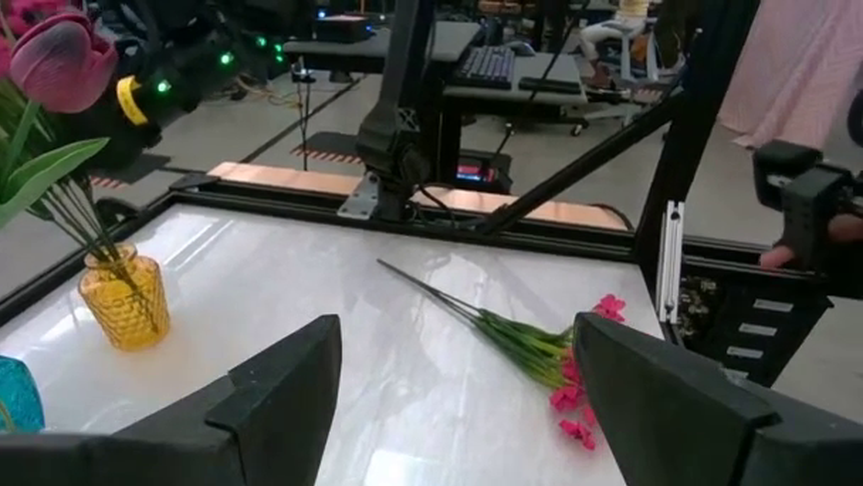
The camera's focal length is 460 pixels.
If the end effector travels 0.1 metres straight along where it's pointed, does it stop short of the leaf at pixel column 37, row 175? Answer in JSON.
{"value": true}
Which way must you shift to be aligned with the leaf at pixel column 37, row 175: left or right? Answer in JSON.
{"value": "left"}
